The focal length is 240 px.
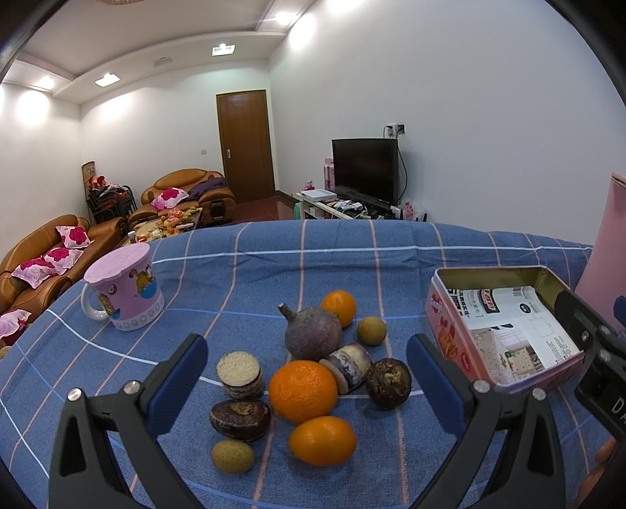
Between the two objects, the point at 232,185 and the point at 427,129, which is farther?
the point at 232,185

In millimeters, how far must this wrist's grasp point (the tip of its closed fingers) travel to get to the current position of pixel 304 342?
53

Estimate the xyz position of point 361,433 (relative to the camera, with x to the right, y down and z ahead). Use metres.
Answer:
(0.039, 0.115, 0.134)

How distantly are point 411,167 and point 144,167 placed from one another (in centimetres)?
403.8

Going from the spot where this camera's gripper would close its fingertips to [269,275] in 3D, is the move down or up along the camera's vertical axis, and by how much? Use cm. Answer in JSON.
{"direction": "up", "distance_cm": 2.5}

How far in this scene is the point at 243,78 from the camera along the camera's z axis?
3203mm

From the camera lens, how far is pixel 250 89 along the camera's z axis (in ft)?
11.014

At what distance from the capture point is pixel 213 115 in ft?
10.925

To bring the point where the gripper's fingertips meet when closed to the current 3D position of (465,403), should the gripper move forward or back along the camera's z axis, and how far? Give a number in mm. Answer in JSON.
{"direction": "back", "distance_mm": 76}

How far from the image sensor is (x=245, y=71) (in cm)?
314.7

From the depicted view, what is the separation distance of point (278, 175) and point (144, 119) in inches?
109.41

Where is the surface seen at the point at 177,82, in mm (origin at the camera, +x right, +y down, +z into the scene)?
(-2228, -3211, 2758)

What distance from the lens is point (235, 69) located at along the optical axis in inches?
120.46

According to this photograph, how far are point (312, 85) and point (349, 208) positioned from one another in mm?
1764

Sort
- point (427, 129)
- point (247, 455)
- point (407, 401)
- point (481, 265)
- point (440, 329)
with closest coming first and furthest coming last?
point (247, 455), point (407, 401), point (440, 329), point (481, 265), point (427, 129)

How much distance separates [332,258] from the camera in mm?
287

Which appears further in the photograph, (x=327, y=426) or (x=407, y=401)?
(x=407, y=401)

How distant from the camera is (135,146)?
293.4cm

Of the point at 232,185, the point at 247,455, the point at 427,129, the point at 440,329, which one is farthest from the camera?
the point at 232,185

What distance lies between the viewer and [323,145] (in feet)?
7.933

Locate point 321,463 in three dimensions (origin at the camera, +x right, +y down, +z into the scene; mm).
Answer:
(9, 114, 105)

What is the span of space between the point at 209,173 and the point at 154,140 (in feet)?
4.155

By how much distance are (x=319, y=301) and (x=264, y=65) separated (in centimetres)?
484.8

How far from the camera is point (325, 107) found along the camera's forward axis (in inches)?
84.07

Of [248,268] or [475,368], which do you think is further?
[248,268]

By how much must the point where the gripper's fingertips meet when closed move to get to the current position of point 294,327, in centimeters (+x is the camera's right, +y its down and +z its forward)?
(-0.9, 1.3, 5.5)

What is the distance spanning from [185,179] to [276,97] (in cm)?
206.7
